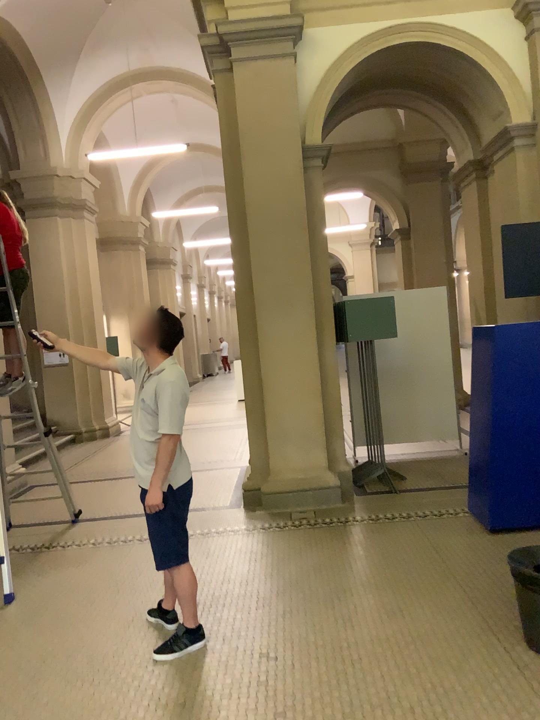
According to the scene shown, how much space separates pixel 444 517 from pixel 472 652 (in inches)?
75.4

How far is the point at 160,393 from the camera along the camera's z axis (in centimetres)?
282

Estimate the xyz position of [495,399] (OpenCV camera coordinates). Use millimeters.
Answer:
(1566, 290, 4191)

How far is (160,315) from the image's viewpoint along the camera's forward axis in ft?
9.76

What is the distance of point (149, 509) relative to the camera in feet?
9.25

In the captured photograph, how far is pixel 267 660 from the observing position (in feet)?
9.23

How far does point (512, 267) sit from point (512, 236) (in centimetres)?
22

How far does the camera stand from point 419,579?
3.55 meters

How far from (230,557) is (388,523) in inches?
49.2

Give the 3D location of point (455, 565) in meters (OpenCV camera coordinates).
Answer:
(1.14, 1.28, 3.71)

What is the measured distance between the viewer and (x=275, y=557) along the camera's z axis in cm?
411

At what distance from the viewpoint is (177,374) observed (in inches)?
114

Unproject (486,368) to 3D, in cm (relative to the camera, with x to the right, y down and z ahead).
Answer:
(154, 8, 427)

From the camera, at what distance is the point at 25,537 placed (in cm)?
473

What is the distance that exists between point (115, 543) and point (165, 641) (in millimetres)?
1837

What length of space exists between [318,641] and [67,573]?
2.02 meters

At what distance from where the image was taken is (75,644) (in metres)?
3.15
